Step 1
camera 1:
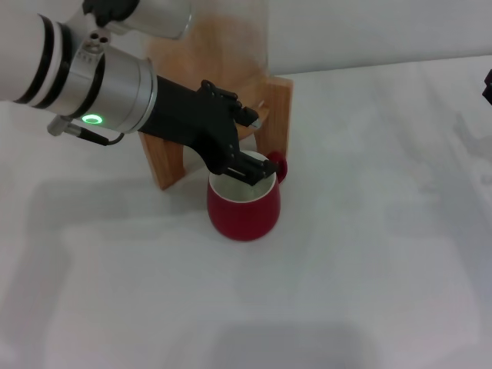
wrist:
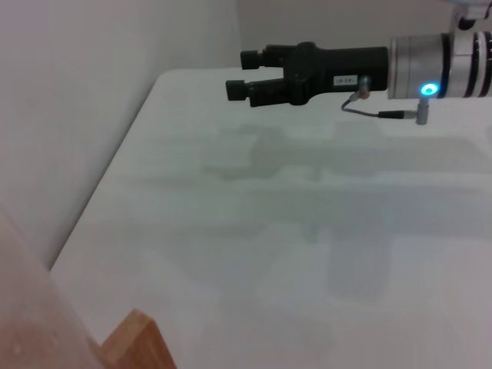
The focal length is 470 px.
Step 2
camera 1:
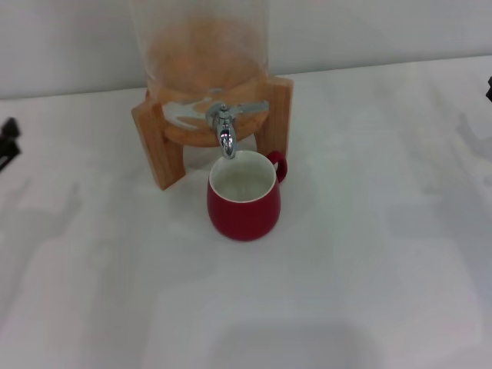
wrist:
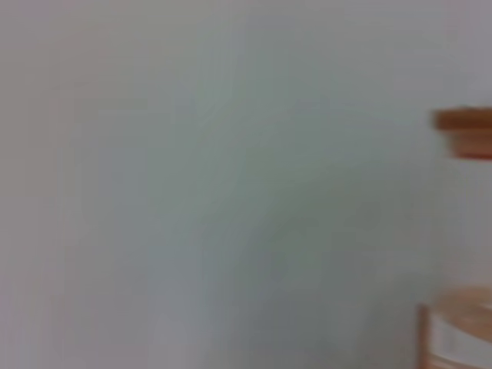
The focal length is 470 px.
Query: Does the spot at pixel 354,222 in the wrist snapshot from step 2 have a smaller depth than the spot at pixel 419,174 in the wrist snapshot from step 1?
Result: yes
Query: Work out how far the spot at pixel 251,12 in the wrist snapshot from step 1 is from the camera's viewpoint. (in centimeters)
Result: 99.8 centimeters
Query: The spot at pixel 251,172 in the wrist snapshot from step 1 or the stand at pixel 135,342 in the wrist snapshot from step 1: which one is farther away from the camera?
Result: the spot at pixel 251,172 in the wrist snapshot from step 1
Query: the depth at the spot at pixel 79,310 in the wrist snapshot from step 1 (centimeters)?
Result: 48.2 centimeters
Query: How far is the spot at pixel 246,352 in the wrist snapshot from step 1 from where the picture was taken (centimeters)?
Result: 43.1 centimeters
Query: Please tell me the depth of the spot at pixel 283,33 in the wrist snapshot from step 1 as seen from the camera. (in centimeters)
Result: 100.5 centimeters
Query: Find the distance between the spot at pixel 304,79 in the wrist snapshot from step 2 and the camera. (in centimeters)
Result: 32.8 centimeters
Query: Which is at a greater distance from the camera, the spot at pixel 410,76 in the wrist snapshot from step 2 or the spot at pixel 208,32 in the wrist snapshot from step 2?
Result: the spot at pixel 410,76 in the wrist snapshot from step 2
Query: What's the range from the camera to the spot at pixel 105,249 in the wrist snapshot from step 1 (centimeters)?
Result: 53.6 centimeters
